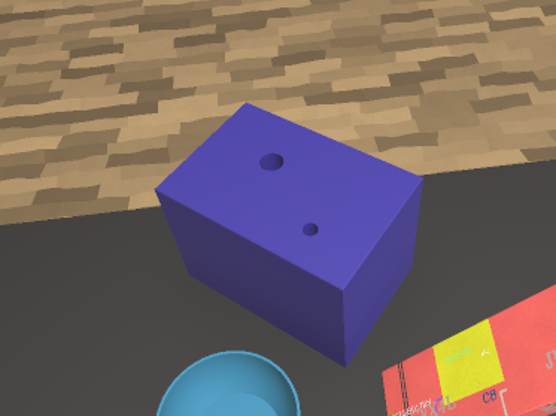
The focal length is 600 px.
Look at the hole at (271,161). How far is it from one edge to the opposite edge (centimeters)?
1.2cm
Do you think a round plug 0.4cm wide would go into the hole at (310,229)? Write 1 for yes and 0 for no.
1
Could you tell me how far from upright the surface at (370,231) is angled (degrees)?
89 deg
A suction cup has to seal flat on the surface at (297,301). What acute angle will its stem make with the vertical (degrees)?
90 deg
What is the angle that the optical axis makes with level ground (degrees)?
51 deg
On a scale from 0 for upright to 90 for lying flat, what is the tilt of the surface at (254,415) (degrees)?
90 deg
